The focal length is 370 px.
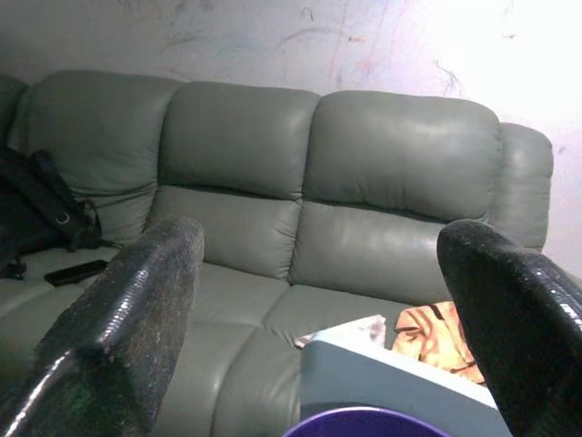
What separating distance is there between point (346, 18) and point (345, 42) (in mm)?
68

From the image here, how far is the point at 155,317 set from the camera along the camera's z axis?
0.068 m

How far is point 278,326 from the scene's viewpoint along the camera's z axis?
0.829 meters

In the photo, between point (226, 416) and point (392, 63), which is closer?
point (226, 416)

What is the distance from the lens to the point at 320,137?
40.08 inches

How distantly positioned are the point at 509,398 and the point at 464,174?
3.119 ft

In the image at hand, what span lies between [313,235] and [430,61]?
649mm

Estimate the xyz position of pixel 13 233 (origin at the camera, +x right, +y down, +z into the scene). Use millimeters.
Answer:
(-708, 51, 933)

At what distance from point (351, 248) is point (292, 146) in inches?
12.94

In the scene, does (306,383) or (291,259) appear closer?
(306,383)

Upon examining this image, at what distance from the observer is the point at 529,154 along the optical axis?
3.194 ft

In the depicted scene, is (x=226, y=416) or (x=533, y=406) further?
(x=226, y=416)

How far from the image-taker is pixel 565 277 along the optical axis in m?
0.066

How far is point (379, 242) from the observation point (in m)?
0.963

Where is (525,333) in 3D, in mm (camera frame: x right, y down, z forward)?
(42, 22, 67)

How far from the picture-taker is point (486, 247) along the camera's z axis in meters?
0.080

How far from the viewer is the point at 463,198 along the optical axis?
0.935 meters

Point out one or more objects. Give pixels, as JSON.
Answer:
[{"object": "black bag", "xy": [36, 213]}]
